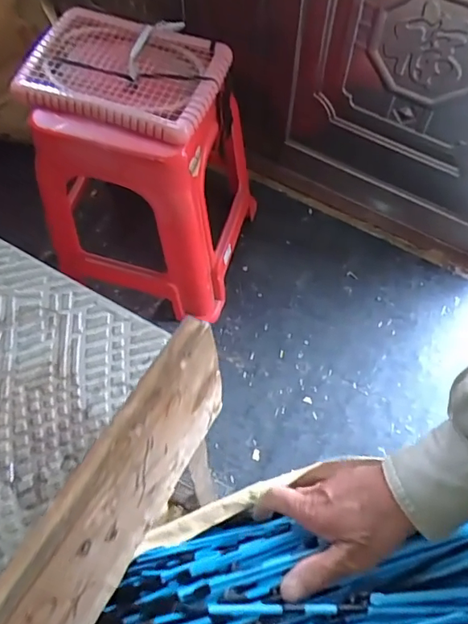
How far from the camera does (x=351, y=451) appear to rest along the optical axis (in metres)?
1.116

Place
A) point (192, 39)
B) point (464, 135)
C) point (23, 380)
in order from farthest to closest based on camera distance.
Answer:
point (464, 135) > point (192, 39) > point (23, 380)

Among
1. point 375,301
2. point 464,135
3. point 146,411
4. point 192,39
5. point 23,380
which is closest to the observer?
point 146,411

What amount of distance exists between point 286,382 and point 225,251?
309mm

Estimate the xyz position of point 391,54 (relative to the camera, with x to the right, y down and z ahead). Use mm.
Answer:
(283, -463, 978)

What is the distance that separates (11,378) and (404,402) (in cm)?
91.9

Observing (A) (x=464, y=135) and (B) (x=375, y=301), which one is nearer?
(A) (x=464, y=135)

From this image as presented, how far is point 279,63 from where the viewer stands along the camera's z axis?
1.264 metres

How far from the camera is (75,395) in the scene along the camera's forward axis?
1.278ft

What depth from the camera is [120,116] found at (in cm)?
87.5

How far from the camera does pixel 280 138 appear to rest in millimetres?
1372

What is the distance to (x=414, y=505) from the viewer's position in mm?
350

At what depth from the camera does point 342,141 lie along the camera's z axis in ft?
3.951

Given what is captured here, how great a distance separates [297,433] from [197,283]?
37.1cm

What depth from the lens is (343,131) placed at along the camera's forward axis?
118.3 centimetres

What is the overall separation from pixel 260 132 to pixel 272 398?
0.661 m

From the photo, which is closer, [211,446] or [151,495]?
[151,495]

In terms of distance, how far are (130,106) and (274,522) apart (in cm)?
69.1

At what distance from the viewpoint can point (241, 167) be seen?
1171mm

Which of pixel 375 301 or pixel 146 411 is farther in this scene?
pixel 375 301

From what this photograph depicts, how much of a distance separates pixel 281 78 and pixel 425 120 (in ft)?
1.315

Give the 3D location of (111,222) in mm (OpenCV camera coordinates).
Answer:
(-278, -203, 1242)

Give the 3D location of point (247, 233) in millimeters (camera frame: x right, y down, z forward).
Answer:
(32, -187, 1311)
